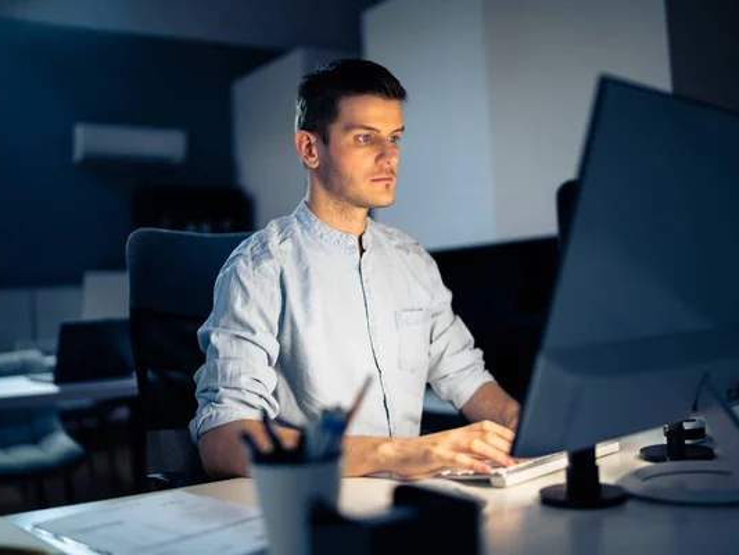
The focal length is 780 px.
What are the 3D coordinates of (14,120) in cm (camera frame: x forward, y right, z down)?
(609, -278, -123)

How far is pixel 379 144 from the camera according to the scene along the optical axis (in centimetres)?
147

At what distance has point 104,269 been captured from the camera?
6.43 meters

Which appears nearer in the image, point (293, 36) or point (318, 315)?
point (318, 315)

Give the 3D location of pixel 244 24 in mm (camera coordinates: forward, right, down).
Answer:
(6828, -1090, -2209)

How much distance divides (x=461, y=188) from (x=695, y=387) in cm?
311

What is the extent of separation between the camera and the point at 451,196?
3.98 metres

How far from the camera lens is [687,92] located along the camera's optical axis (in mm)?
3235

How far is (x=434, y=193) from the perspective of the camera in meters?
4.08

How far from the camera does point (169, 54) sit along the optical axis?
6783mm

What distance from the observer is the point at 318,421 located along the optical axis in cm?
65

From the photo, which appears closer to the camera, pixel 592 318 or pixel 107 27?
pixel 592 318

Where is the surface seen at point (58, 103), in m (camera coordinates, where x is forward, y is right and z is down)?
(6.27, -2.50, -1.40)

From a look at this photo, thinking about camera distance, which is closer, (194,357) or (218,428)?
(218,428)

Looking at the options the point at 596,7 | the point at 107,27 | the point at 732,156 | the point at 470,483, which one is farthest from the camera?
the point at 107,27

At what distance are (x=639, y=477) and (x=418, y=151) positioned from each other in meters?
3.31

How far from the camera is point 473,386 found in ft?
5.11

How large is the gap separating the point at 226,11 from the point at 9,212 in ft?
8.16

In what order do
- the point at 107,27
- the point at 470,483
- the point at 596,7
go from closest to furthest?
1. the point at 470,483
2. the point at 596,7
3. the point at 107,27

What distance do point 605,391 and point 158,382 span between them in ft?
3.62

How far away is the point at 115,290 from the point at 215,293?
2.02 metres

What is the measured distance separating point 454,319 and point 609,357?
904 mm

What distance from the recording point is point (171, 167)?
677 cm
